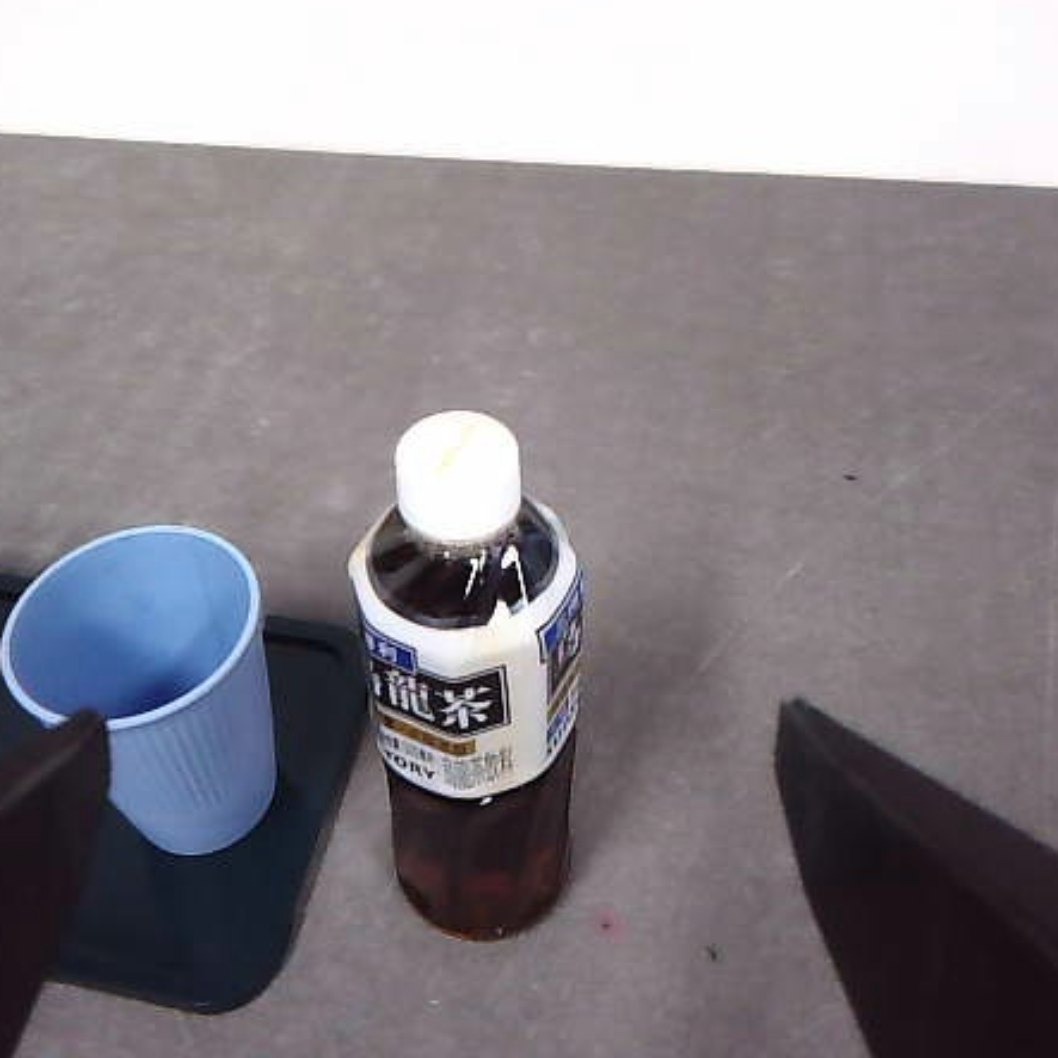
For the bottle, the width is 6 centimeters.
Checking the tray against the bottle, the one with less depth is the bottle.
